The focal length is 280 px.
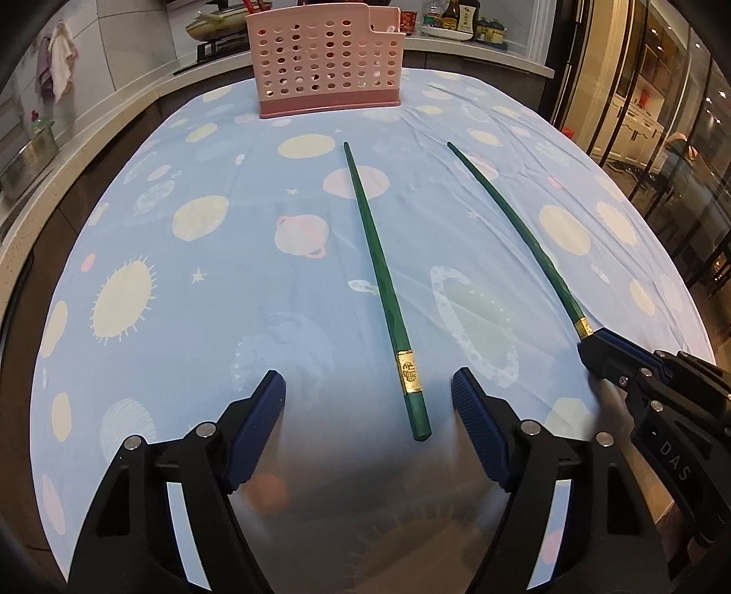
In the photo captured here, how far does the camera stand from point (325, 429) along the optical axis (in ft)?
0.354

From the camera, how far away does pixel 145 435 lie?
0.097 m

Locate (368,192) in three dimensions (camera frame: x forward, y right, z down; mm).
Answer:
(191, 2, -74)

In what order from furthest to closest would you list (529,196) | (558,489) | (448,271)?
(529,196), (448,271), (558,489)

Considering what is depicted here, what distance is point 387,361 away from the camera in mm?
125

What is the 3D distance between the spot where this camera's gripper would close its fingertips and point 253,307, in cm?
6.6

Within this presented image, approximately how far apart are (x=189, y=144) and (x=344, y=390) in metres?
0.339

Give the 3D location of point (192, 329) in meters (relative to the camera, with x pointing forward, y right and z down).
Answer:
(0.131, -0.094, 0.018)

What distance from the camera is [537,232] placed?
0.577ft

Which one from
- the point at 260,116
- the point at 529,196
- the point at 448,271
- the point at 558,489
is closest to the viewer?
the point at 558,489

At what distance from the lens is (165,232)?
0.171 metres

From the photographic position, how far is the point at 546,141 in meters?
0.280

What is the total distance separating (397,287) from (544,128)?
1.306 ft

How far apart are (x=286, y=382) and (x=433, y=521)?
0.293 ft

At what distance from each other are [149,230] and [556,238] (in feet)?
1.053

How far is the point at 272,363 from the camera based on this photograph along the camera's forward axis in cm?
12.4

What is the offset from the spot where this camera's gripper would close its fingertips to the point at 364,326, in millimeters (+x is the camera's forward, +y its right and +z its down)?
(4, 0, -20)

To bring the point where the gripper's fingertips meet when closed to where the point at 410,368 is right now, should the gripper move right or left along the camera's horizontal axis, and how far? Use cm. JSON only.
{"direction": "right", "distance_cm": 1.9}

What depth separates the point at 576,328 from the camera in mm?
133

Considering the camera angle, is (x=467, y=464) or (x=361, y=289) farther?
(x=361, y=289)

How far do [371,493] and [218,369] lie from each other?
0.090m

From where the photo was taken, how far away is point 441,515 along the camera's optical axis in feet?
0.283

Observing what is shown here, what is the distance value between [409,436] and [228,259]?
0.457 ft

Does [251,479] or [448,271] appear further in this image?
[448,271]

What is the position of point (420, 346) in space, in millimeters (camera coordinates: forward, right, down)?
(129, 25, 23)

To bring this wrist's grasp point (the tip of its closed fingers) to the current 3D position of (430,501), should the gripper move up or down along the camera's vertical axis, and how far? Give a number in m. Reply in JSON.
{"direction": "down", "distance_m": 0.049}

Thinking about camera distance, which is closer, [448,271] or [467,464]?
[467,464]
